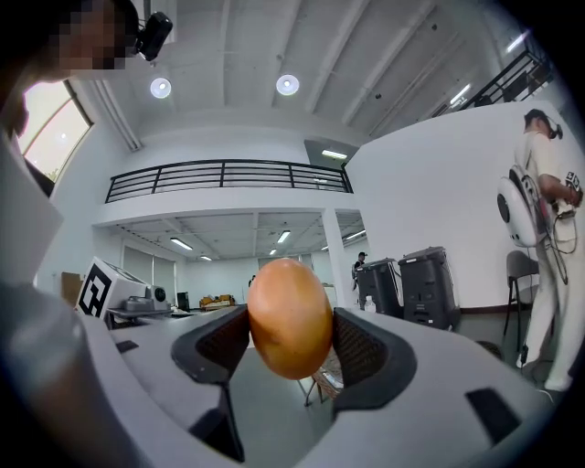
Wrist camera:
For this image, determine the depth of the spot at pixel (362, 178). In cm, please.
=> 276.6 centimetres.
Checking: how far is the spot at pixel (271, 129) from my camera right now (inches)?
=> 123.4 inches.
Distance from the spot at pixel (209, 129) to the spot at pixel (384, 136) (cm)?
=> 397.7 centimetres.
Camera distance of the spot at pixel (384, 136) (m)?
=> 2.023 metres.
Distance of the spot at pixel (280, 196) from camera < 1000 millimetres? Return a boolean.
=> False
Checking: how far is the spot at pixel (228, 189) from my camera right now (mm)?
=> 2195 millimetres.
